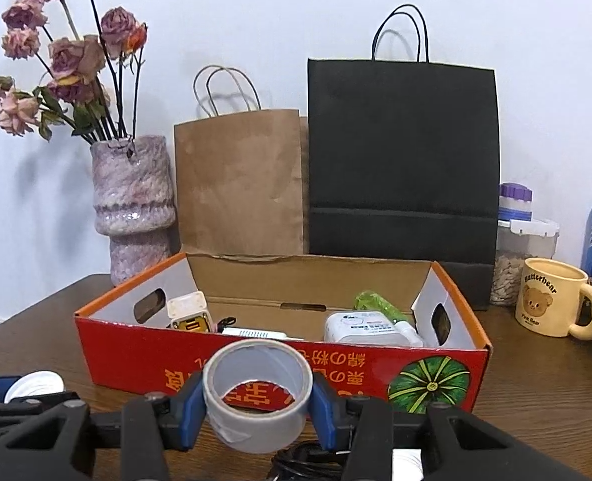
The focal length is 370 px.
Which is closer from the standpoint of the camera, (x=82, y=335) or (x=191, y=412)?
(x=191, y=412)

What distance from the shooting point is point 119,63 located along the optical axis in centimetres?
43.6

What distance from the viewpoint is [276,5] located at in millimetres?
537

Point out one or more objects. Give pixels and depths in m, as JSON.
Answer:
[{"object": "grey tape roll", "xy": [257, 394], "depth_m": 0.258}, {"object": "bear mug", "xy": [555, 304], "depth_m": 0.372}]

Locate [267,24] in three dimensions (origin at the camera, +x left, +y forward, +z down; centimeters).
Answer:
(3.8, 54.8, -36.6)

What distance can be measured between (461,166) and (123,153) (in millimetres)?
469

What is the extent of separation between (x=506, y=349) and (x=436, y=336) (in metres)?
0.11

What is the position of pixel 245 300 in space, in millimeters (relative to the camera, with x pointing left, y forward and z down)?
(67, 495, 80)

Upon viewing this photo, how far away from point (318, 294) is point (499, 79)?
0.47 m

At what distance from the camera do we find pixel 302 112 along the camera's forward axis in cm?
57.4

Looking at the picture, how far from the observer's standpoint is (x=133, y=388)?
282 mm

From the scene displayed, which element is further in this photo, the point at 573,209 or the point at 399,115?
the point at 573,209

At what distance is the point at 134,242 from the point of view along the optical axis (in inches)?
21.32

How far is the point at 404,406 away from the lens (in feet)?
0.79

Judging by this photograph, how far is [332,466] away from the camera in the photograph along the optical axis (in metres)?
0.20

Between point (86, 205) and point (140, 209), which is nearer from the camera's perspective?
point (140, 209)

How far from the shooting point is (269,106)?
57.9cm

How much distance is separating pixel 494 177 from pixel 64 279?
83.9 cm
